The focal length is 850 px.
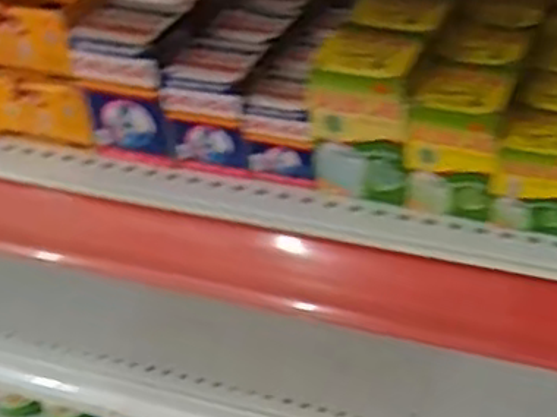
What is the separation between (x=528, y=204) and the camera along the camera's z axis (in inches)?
14.87

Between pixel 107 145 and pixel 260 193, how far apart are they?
0.089 m

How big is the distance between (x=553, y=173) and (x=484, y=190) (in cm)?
3.4

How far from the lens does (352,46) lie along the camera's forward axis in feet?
1.266

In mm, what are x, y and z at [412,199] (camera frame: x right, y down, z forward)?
(65, -4, 406)

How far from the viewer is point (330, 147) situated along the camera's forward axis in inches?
16.19

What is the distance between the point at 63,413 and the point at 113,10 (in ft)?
1.301

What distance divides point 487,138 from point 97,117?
0.670 feet

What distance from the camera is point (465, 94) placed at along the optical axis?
0.375m

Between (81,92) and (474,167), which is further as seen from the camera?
(81,92)

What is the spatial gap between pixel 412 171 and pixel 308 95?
0.060 meters

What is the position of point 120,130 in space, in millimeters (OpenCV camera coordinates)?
(-80, -39, 456)

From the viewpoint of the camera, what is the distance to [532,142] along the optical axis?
0.363 m

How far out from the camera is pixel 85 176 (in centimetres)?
47.2

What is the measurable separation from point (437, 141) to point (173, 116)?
13.6 centimetres

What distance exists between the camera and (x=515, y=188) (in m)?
0.375

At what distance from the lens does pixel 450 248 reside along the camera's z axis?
0.405 m

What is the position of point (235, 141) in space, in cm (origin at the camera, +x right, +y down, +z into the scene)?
(-2.1, -3.3, 43.4)

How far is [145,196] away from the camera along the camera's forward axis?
463 mm
